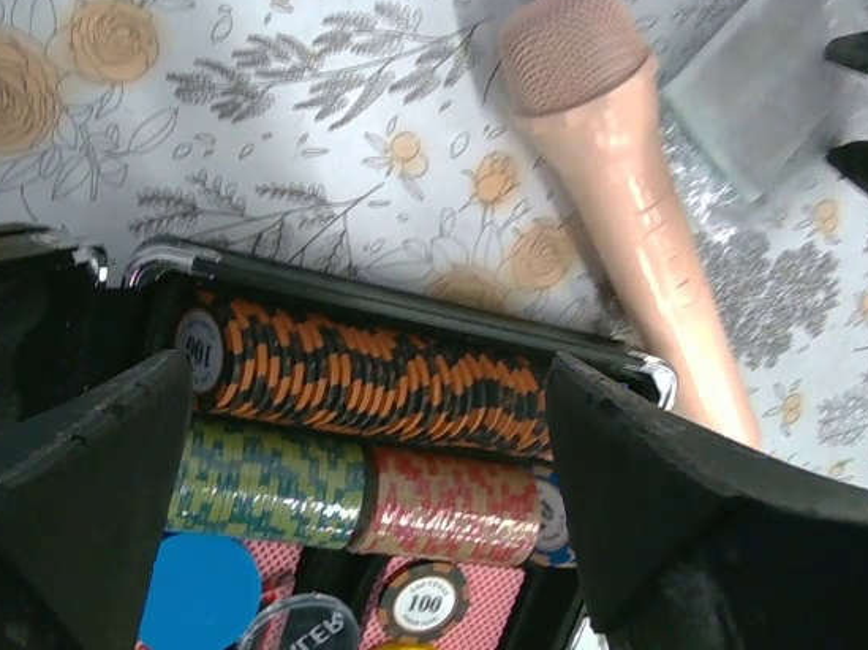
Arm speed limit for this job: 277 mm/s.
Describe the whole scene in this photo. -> A black case filled with rows of poker chips sits on a pale surface patterned with flowers and leaves. A pinkish microphone lies beside it, with something flat in clear plastic in the upper right corner. Dark gripper fingers reach in from the lower left and lower right.
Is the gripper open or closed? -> It is open.
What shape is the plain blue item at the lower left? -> It is a flat, round disc.
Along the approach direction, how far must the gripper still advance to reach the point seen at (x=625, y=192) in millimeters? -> 92 millimetres
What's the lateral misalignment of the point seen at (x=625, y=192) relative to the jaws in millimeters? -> Right 89 millimetres
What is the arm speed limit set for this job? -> The arm speed limit is 277 mm/s.
